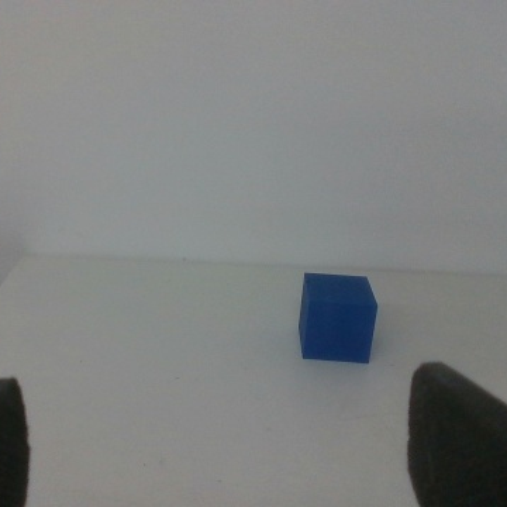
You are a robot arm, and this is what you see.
### Work out how far the gripper fingertips are from the blue cube.
37.8 centimeters

